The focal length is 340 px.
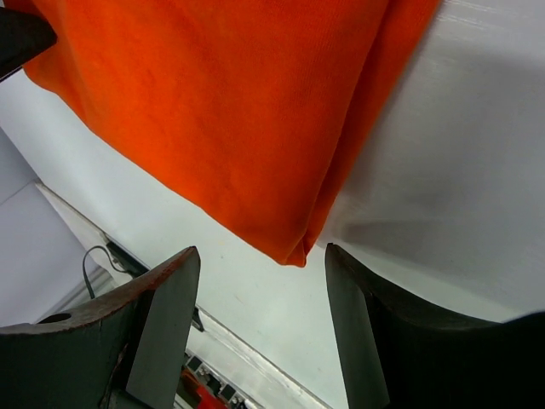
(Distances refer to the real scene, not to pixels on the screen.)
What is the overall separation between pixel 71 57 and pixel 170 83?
6.9 cm

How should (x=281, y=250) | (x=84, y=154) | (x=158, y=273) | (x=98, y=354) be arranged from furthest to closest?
(x=84, y=154), (x=281, y=250), (x=158, y=273), (x=98, y=354)

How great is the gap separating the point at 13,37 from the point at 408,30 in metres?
0.177

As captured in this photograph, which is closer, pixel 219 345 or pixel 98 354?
pixel 98 354

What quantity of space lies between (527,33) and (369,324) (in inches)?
2.78

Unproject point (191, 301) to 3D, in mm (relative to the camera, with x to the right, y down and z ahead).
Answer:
(-32, 37, 131)

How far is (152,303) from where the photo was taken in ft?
0.297

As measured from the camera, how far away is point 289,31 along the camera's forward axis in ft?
0.272

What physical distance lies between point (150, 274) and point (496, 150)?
0.105 metres

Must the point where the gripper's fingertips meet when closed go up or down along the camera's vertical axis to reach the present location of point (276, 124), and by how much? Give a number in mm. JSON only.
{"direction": "up", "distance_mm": 45}

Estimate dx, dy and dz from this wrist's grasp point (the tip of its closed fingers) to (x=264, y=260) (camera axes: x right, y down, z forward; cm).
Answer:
(-0.1, 1.5, 6.9)

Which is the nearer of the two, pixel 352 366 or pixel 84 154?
pixel 352 366

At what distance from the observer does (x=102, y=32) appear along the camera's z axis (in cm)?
12.8

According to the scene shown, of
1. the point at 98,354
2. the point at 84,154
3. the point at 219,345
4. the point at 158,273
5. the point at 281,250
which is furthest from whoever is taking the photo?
the point at 219,345

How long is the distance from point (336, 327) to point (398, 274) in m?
0.038

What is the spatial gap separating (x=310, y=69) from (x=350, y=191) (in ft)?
0.182

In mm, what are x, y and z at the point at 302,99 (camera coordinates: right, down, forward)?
(8, -30, 94)

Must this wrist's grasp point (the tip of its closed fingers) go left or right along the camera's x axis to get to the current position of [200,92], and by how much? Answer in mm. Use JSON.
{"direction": "left", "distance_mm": 21}

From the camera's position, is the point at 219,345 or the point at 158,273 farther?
the point at 219,345

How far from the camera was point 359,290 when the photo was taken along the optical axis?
0.091 metres

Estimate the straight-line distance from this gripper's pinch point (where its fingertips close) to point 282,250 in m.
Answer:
0.009

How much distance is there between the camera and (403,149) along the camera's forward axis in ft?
0.336

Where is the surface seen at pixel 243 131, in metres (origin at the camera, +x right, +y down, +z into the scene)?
(-0.011, -0.026, 0.118)

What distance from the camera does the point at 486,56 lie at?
2.91 inches

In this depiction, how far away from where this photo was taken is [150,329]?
0.294 ft

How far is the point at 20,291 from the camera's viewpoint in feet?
2.206

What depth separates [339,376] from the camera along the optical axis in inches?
11.03
